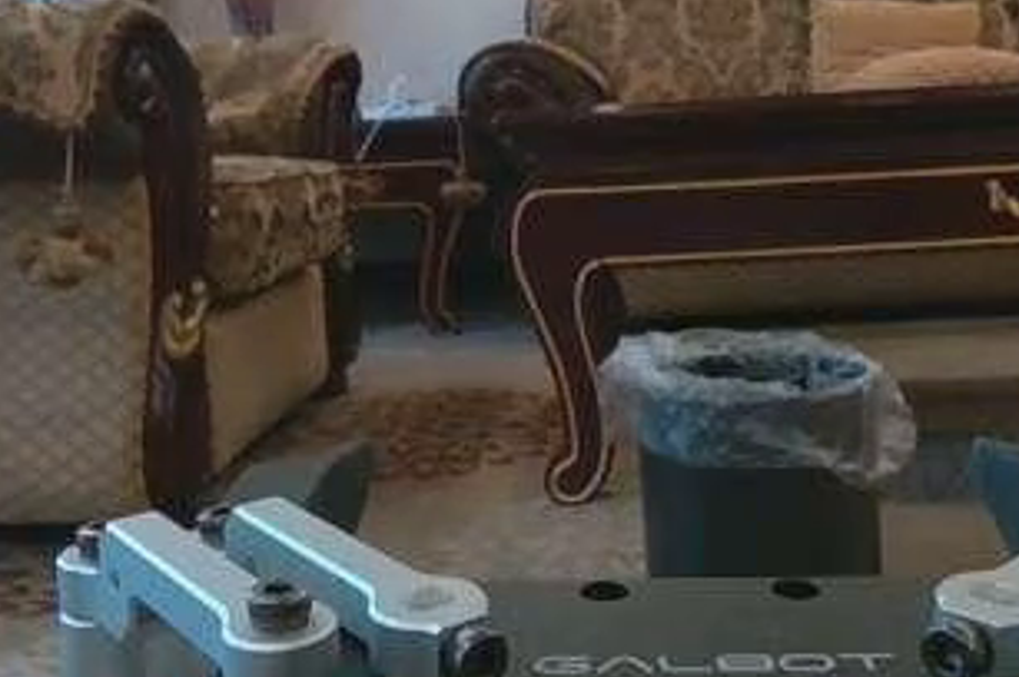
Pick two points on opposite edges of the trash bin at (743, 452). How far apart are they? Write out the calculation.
Actual span ~ 25.1 cm
Endpoints: (642, 452), (911, 452)
Apparent span = 911 - 642 = 269 px
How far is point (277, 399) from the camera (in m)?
2.06
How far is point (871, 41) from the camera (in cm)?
338.1
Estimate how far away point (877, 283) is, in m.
2.89
